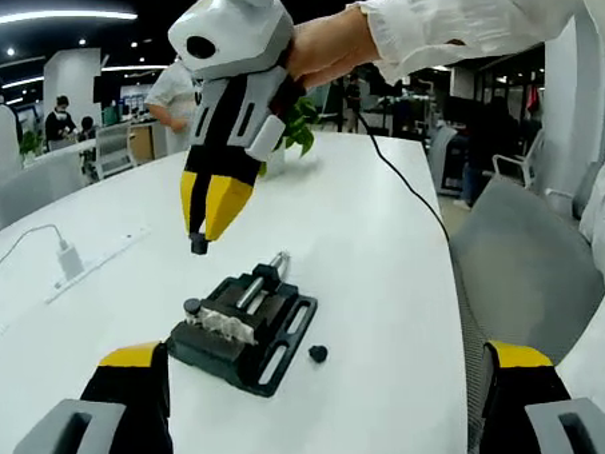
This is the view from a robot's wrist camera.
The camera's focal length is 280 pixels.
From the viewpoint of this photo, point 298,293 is 13.8 inches away.
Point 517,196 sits 13.8 inches from the camera.
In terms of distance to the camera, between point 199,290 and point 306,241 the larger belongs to point 306,241.
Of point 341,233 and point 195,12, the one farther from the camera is point 341,233.
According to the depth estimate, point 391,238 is 20.3 inches from the camera.
